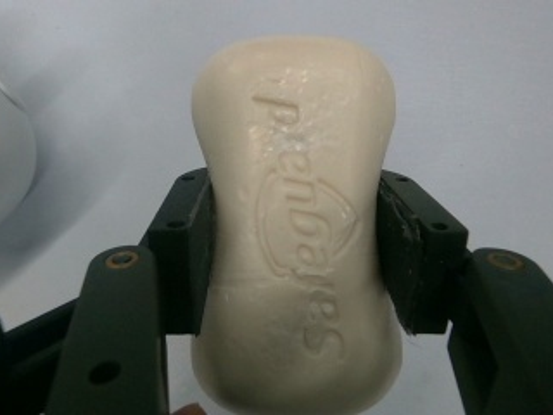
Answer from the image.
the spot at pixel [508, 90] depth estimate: 0.189 m
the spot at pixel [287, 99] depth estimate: 0.076 m
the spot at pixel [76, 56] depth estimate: 0.187 m
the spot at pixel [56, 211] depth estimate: 0.174 m
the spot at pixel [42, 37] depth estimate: 0.188 m
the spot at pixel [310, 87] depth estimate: 0.076 m
